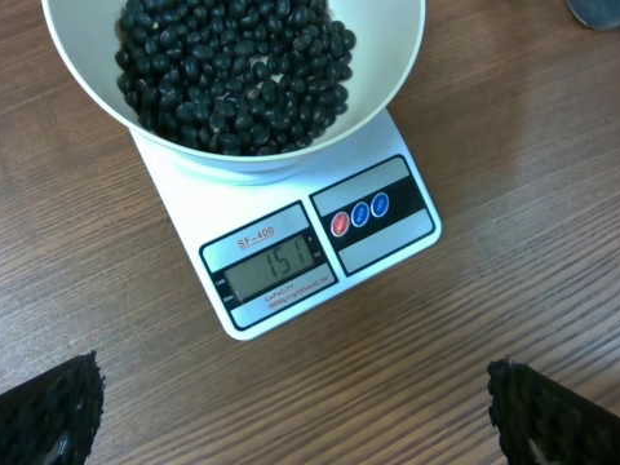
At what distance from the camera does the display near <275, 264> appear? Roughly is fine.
about 25 cm
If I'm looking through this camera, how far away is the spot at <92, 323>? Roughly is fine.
about 25 cm
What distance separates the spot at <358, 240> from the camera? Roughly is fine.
about 26 cm
